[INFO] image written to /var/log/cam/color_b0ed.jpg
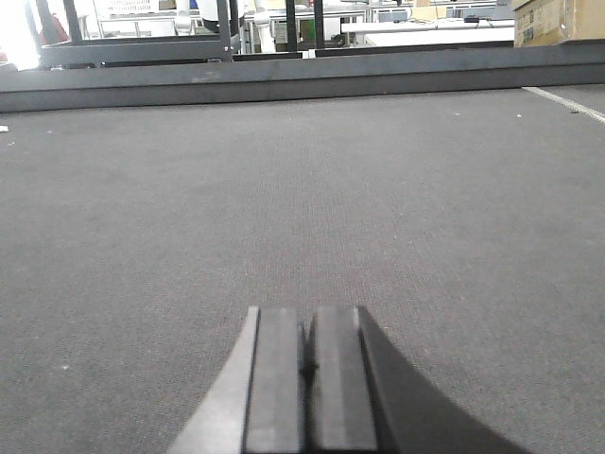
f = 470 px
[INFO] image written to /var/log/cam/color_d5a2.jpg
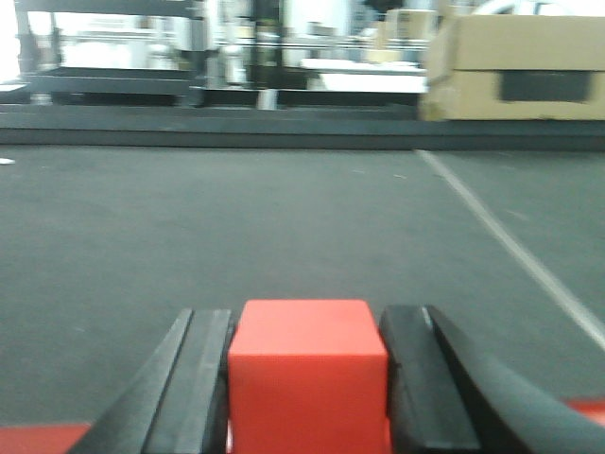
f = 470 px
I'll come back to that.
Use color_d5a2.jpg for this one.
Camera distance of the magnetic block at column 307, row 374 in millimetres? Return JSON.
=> {"answer_mm": 100}
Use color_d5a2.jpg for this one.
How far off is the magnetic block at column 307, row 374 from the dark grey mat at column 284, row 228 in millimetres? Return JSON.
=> {"answer_mm": 686}
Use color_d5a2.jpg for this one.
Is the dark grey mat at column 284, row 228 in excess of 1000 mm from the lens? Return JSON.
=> {"answer": false}
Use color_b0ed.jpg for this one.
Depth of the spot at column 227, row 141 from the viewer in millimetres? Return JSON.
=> {"answer_mm": 737}
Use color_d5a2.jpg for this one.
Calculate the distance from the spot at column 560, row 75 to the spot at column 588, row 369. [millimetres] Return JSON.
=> {"answer_mm": 922}
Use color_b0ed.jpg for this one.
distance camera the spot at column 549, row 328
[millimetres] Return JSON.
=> {"answer_mm": 315}
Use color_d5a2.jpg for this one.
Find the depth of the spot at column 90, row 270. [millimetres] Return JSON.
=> {"answer_mm": 649}
